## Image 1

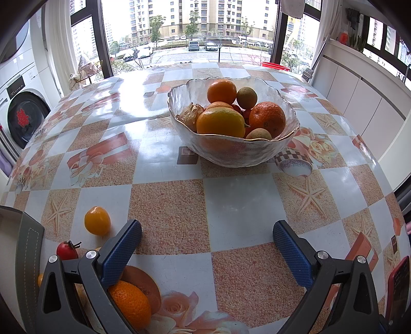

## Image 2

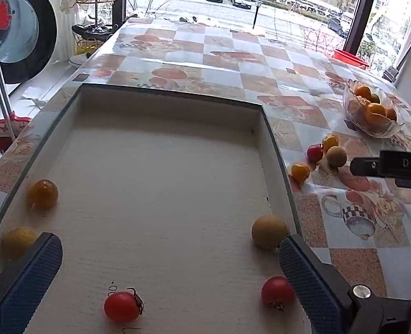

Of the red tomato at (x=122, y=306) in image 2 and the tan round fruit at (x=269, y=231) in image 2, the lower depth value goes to the red tomato.
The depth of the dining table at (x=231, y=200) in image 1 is 0.13 m.
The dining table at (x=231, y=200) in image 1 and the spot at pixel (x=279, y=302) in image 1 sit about 0.09 m from each other.
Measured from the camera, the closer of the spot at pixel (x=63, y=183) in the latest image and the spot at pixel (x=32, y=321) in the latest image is the spot at pixel (x=32, y=321) in the latest image.
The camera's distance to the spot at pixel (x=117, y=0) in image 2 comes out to 1.42 m.
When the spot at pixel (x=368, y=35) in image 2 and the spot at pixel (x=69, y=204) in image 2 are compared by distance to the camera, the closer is the spot at pixel (x=69, y=204) in image 2.
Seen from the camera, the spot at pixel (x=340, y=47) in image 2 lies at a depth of 1.74 m.
